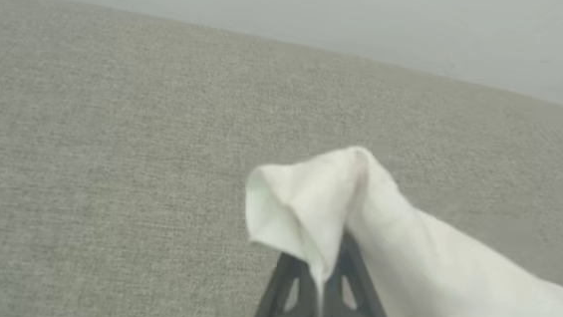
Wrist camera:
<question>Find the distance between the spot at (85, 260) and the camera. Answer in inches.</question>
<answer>Close to 6.6 in.</answer>
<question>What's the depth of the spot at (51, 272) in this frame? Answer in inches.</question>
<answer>Approximately 6.4 in.</answer>
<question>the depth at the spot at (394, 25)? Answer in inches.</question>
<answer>Roughly 20.9 in.</answer>
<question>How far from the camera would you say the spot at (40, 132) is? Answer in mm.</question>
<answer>It's roughly 216 mm from the lens.</answer>
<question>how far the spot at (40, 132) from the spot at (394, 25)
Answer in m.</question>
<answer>Close to 0.407 m.</answer>
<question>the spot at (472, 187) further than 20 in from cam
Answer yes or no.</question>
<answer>no</answer>
